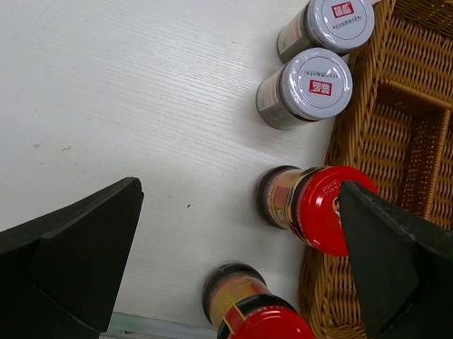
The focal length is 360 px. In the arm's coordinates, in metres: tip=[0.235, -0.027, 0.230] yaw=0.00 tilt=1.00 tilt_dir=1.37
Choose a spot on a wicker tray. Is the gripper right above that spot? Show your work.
Wicker tray: pixel (446, 112)
Spot straight below the gripper: (183, 182)
Error right in the picture ≈ 0.268 m
Error up in the picture ≈ 0.075 m
Picture right, in the arm's axes = (cos(yaw), sin(yaw)) = (cos(0.00), sin(0.00)) = (1.000, 0.000)
Picture up, in the arm's axes = (-sin(yaw), cos(yaw)) = (0.000, 1.000)
Move = error right × picture right + error up × picture up = 0.268 × (1.000, 0.000) + 0.075 × (0.000, 1.000) = (0.268, 0.075) m
Target = tip + move = (0.235, -0.027) + (0.268, 0.075) = (0.503, 0.048) m
Length of the move = √(0.268² + 0.075²) = 0.278 m
Lined up (within 0.02 m)? 0.278 ≥ 0.02, so no
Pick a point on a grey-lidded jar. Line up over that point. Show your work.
Grey-lidded jar: pixel (335, 22)
Spot straight below the gripper: (183, 182)
Error right in the picture ≈ 0.116 m
Error up in the picture ≈ 0.140 m
Picture right, in the arm's axes = (cos(yaw), sin(yaw)) = (cos(0.00), sin(0.00)) = (1.000, 0.000)
Picture up, in the arm's axes = (-sin(yaw), cos(yaw)) = (0.000, 1.000)
Move = error right × picture right + error up × picture up = 0.116 × (1.000, 0.000) + 0.140 × (0.000, 1.000) = (0.116, 0.140) m
Target = tip + move = (0.235, -0.027) + (0.116, 0.140) = (0.351, 0.113) m
Length of the move = √(0.116² + 0.140²) = 0.182 m
Lined up before the move (within 0.02 m)? 0.182 ≥ 0.02, so no
